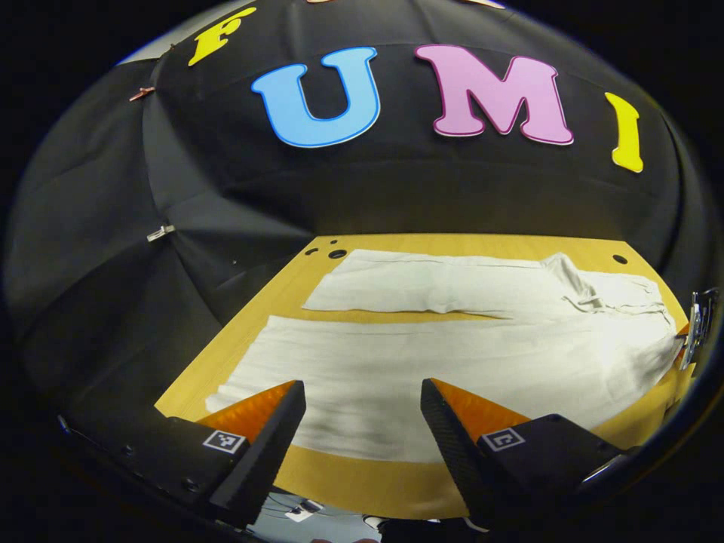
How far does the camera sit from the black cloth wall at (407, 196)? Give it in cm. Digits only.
61

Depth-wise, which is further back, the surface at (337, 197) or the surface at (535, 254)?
surface at (337, 197)

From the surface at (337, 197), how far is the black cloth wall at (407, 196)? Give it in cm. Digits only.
20

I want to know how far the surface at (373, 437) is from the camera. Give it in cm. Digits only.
22

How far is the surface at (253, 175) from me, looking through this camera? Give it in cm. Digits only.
63

